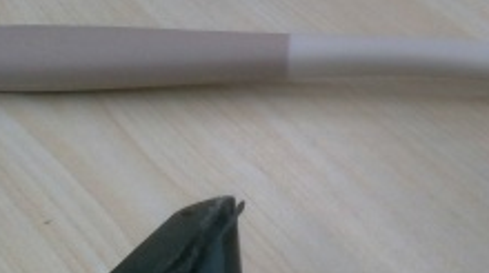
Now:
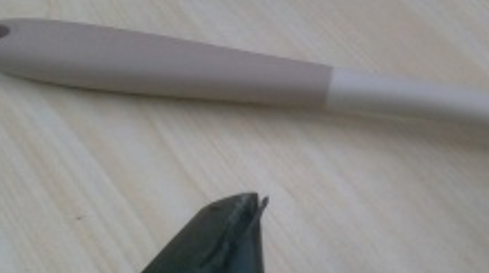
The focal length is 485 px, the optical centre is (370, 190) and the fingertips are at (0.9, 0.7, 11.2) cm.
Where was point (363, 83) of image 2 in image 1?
[323, 46]
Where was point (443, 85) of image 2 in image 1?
[409, 38]
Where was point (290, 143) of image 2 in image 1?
[257, 120]
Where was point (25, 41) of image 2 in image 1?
out of view
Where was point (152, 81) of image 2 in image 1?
[106, 74]
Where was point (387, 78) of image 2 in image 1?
[349, 39]
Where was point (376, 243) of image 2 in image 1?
[357, 208]
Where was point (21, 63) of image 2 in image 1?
out of view
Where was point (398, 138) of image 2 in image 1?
[370, 100]
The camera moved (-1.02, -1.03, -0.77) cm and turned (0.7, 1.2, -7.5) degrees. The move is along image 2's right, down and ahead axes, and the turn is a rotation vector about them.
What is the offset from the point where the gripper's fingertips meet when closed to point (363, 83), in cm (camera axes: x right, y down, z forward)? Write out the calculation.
Match in image 1: (323, 46)
Lens distortion: small
With the camera's turn undone = (323, 46) rotated by (-0.7, -1.2, 7.5) degrees = (332, 47)
Parallax in y = 47 - 83 = -36 px
Pixels from centre = 47 - 190 = -143 px
Depth = (focal length × move down - pixels from centre × move ahead) / parallax = (485 × (-1.03) - (-143) × (-0.77)) / (-36) = (-499.55 - 110.11) / (-36) = -609.66 / (-36) = 16.9 cm
Right of the camera = (x - centre x) × depth / focal length = (363 - 370) × 16.9 / 485 = -0.2 cm
Down from the camera = (y - centre y) × depth / focal length = (83 - 190) × 16.9 / 485 = -3.7 cm
From the fingertips = (right, down, depth) - fingertips = (-0.2, -3.7, 16.9) - (0.9, 0.7, 11.2) = (-1.1, -4.4, 5.7) cm
Is that point where the fingertips would close? no
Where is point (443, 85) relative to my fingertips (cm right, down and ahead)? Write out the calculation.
Match in image 1: (409, 38)
Lens distortion: small
With the camera's turn undone = (409, 38) rotated by (-0.7, -1.2, 7.5) degrees = (418, 50)
Parallax in y = 50 - 85 = -35 px
Pixels from centre = 50 - 190 = -140 px
Depth = (focal length × move down - pixels from centre × move ahead) / parallax = (485 × (-1.03) - (-140) × (-0.77)) / (-35) = (-499.55 - 107.8) / (-35) = -607.35 / (-35) = 17.4 cm
Right of the camera = (x - centre x) × depth / focal length = (443 - 370) × 17.4 / 485 = 2.6 cm
Down from the camera = (y - centre y) × depth / focal length = (85 - 190) × 17.4 / 485 = -3.8 cm
From the fingertips = (right, down, depth) - fingertips = (2.6, -3.8, 17.4) - (0.9, 0.7, 11.2) = (1.7, -4.5, 6.2) cm
Is that point where the fingertips would close? no
